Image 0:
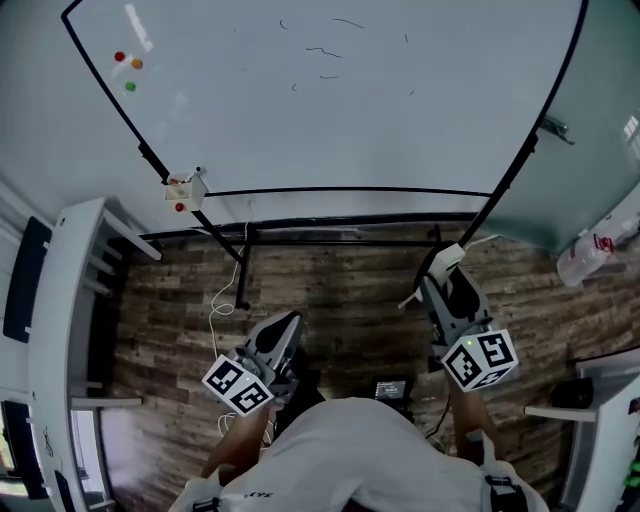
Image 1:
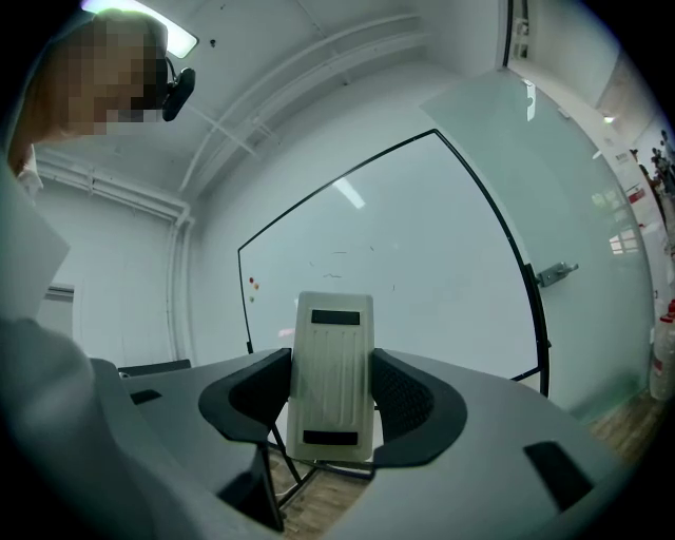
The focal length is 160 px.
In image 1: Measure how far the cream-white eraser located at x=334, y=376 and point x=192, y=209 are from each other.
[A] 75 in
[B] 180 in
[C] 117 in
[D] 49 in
C
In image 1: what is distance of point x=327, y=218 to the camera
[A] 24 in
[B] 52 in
A
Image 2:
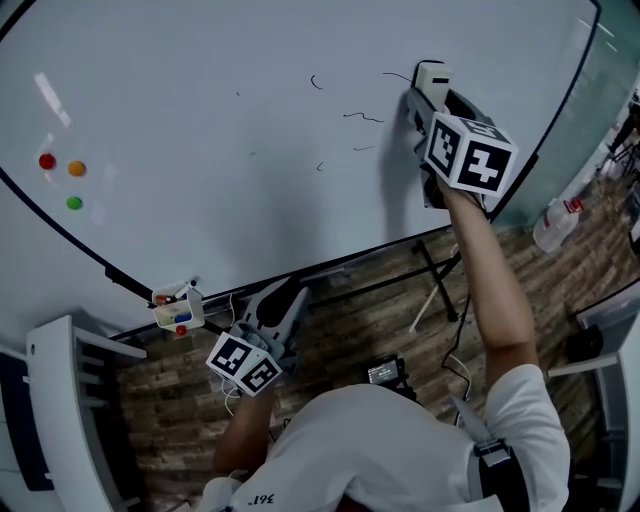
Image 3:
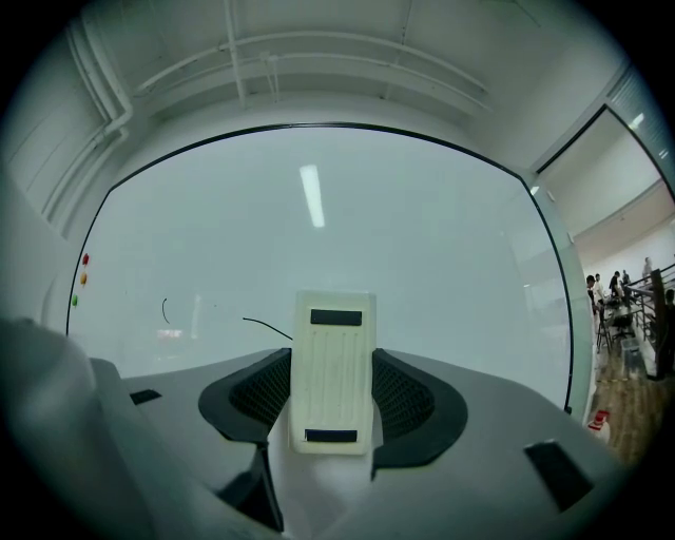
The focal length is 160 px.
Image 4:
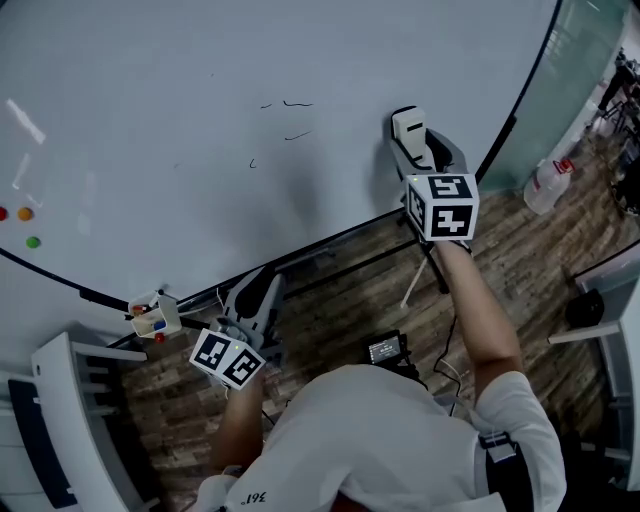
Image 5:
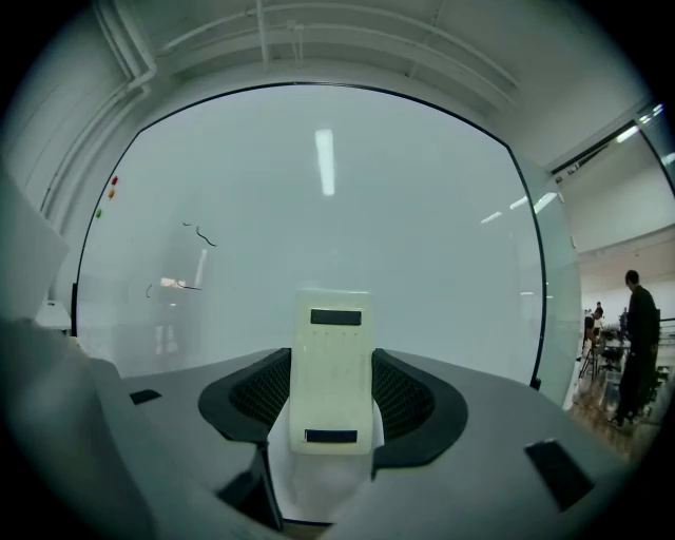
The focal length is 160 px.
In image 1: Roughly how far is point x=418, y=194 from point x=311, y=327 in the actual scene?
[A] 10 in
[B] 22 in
B
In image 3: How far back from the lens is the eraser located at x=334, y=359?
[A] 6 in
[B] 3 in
B
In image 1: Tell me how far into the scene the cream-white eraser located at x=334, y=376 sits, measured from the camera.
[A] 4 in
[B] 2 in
A
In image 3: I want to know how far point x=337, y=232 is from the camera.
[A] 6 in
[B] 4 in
A
